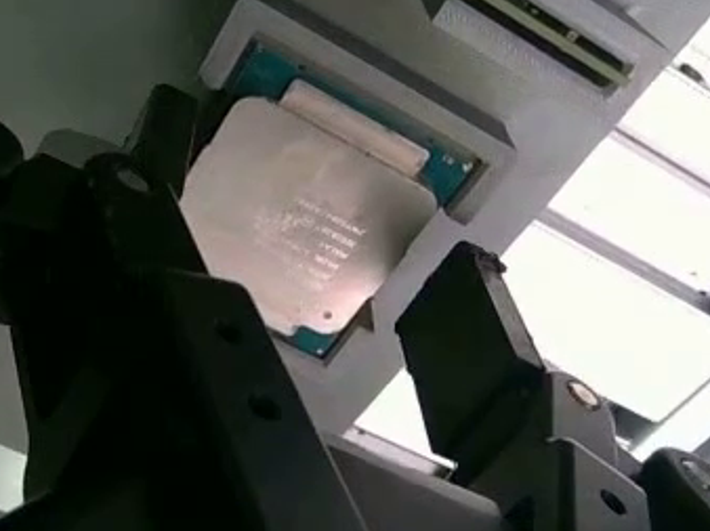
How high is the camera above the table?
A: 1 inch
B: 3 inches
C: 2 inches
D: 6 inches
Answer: D
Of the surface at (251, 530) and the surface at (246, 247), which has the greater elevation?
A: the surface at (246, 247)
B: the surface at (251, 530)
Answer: B
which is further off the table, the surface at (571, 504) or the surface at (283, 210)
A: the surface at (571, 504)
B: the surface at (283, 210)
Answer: A
